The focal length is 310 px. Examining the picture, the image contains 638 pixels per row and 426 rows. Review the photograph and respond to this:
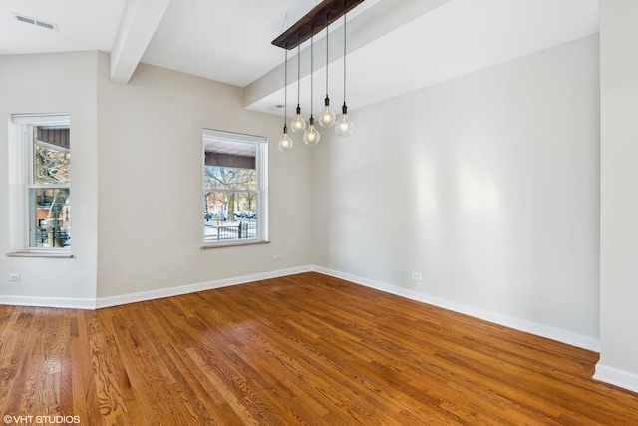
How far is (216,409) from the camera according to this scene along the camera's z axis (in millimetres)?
1982

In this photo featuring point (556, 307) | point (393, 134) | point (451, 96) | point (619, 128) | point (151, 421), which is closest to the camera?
point (151, 421)

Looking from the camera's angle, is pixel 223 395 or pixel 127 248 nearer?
pixel 223 395

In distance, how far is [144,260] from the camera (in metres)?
4.14

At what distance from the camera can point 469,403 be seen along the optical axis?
2.05 m

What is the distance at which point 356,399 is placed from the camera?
2.09m

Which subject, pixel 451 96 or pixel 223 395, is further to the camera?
pixel 451 96

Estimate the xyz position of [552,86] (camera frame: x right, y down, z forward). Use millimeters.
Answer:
(2243, -1215, 2975)

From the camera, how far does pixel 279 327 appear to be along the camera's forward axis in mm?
3270

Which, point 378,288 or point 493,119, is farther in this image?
point 378,288

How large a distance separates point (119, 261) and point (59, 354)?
4.77 feet

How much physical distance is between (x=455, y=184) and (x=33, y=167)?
210 inches

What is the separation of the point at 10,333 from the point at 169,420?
7.95ft

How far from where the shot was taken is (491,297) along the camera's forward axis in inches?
136

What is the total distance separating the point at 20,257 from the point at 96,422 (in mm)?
3122

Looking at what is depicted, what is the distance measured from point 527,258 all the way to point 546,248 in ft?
0.65

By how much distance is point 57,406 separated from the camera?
2.00 meters

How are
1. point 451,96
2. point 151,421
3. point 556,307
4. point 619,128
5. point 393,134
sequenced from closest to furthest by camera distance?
1. point 151,421
2. point 619,128
3. point 556,307
4. point 451,96
5. point 393,134

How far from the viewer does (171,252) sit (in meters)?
4.36

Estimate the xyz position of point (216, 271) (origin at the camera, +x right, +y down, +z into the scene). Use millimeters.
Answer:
(-1572, 905, 4770)

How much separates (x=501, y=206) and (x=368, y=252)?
206cm

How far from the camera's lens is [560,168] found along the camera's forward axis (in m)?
2.95

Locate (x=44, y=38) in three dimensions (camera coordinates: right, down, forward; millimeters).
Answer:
(-3036, -1929, 3428)
